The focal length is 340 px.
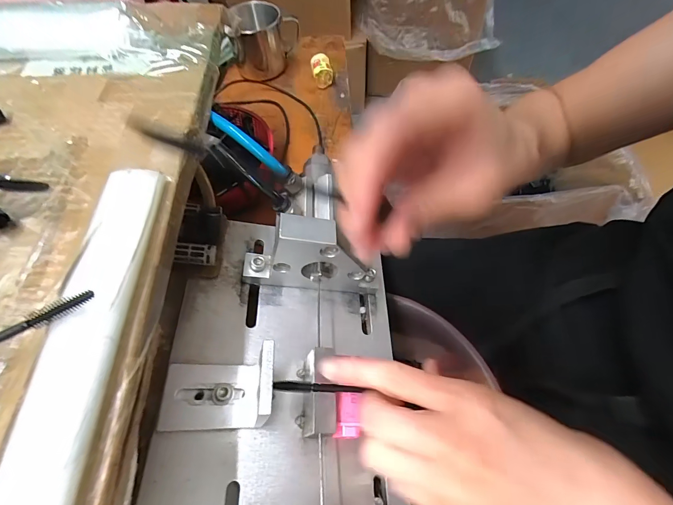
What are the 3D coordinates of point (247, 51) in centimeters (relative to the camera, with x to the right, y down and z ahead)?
(-11.8, -26.4, 44.3)

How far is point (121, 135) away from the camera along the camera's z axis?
0.668 feet

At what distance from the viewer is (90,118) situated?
0.212m

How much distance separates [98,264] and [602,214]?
88.4 cm

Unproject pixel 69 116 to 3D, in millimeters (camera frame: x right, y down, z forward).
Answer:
(-170, -86, 213)

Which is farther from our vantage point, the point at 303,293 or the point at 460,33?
the point at 460,33

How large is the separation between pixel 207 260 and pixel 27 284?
0.323 feet

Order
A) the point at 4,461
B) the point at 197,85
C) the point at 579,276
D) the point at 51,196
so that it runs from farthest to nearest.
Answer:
the point at 579,276 > the point at 197,85 > the point at 51,196 > the point at 4,461

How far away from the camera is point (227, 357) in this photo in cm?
22.6

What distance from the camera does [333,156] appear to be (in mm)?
391

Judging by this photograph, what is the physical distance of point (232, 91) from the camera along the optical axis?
1.426ft

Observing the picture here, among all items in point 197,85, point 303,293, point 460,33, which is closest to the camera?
point 197,85

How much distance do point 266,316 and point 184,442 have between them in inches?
3.57

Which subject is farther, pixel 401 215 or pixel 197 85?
pixel 197 85

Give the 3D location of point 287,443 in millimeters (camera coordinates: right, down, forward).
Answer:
(-31, 120, 211)

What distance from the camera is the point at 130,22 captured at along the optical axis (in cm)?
24.2

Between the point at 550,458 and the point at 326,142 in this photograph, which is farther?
the point at 326,142

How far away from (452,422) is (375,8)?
1442mm

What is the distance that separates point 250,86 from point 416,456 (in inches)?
17.87

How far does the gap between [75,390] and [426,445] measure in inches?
5.59

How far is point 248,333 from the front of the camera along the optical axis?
0.239 metres

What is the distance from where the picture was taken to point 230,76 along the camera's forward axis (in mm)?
470

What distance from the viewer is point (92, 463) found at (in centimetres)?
12.2
